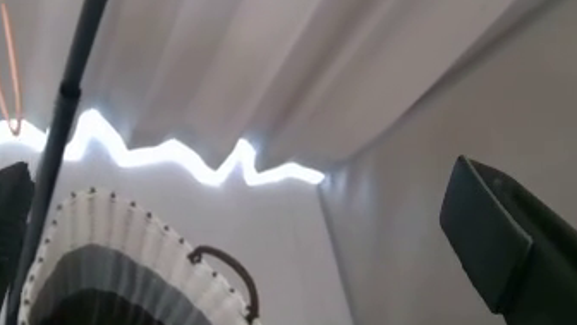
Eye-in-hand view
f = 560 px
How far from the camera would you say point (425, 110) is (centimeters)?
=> 145.2 centimeters
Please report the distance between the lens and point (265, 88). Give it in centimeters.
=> 133.9 centimeters
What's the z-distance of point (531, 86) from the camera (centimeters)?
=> 124.9 centimeters
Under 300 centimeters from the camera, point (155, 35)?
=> Yes
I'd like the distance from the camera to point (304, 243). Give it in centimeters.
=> 156.1 centimeters
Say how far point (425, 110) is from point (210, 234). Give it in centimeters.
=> 61.7 centimeters
